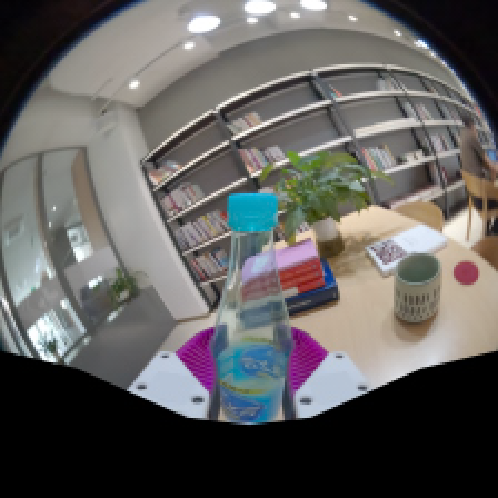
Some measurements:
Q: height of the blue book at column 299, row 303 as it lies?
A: 0.047 m
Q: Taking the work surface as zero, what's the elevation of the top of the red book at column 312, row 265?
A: 0.105 m
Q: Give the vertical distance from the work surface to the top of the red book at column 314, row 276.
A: 0.081 m
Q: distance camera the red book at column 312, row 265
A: 0.399 m
